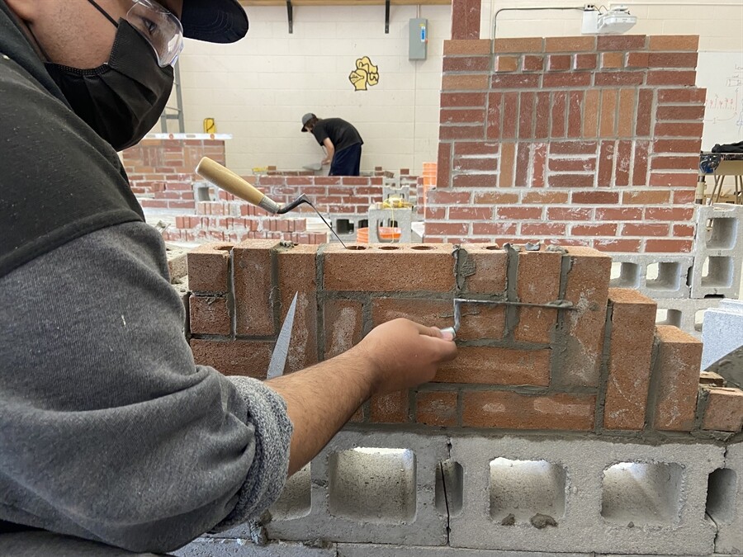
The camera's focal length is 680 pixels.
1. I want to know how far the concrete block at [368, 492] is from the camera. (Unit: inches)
Estimated at 42.5 in.
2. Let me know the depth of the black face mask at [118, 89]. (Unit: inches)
30.4 in.
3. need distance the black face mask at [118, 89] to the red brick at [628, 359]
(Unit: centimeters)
Roughly 74.6 cm in a straight line.
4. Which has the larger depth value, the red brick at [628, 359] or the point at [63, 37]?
Probably the red brick at [628, 359].
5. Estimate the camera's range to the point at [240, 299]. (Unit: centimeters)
It's 98.0 cm away.
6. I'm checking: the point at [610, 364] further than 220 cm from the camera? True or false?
false
